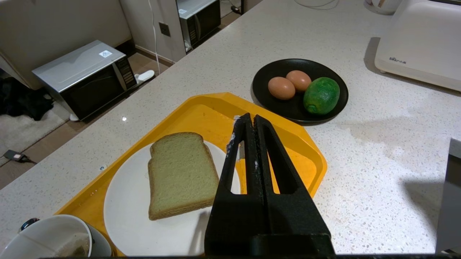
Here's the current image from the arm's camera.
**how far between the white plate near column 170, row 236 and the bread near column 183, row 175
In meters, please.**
0.086m

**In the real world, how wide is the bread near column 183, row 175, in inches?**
4.0in

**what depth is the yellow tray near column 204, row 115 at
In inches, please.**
18.3in

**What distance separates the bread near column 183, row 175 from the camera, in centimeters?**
35.4cm

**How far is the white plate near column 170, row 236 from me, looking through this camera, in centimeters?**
31.4cm

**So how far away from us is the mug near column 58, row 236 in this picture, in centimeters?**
26.0cm

